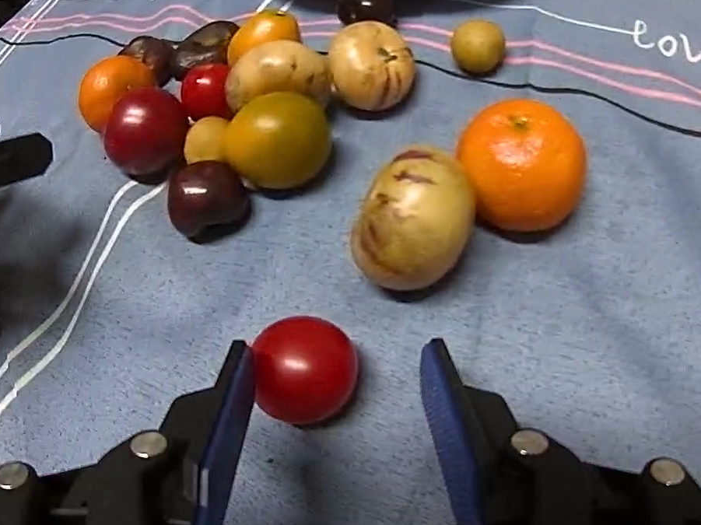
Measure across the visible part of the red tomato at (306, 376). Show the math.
True size: about 3.1 cm
Edge pixels: (301, 315), (310, 424)
Apparent size = sqrt((310 - 301)^2 + (424 - 315)^2) = 109 px
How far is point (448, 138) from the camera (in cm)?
19.3
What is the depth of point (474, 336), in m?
0.142
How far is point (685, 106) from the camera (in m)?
0.175
